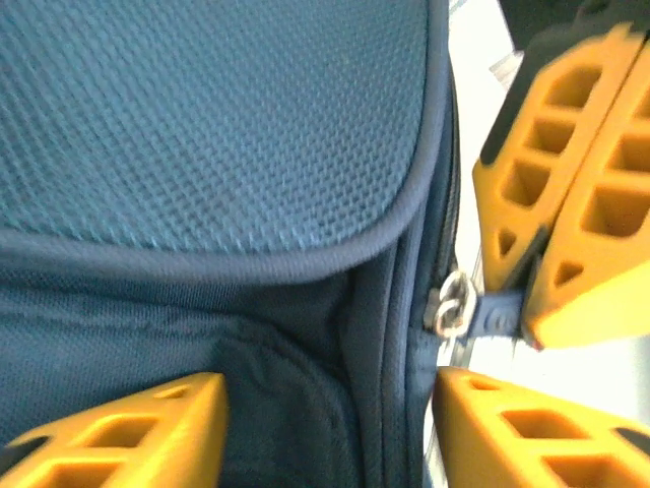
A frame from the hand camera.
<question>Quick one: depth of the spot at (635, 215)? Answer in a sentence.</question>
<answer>The spot at (635, 215) appears at a camera distance of 7.7 cm.</answer>
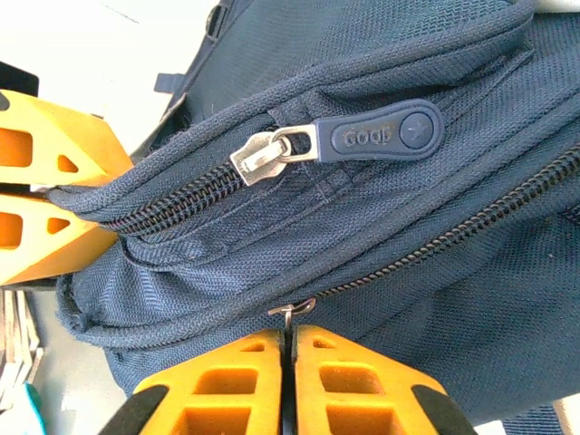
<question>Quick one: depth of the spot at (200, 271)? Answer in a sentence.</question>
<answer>The spot at (200, 271) appears at a camera distance of 8.5 cm.</answer>
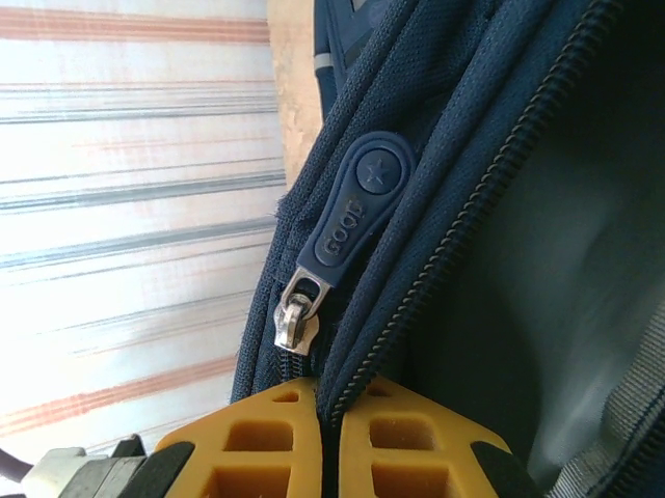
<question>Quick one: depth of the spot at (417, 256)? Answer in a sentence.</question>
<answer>The spot at (417, 256) appears at a camera distance of 7.0 cm.</answer>
